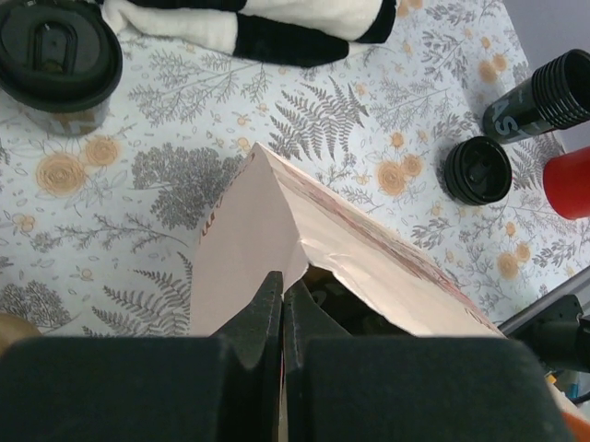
* **depth at pixel <428, 124>:** 0.551 meters
* **camera proximity pixel <333, 47> vs pixel <489, 237>:** Pixel <333, 47>
* **pixel <275, 48> depth estimate:** 0.451 meters
* **pixel <272, 65> camera depth:** 0.468 meters
* **deeper of pixel <509, 233> and pixel <128, 183>:** Pixel <509, 233>
* **distance between pixel <509, 233> and pixel <333, 47>:** 0.362 meters
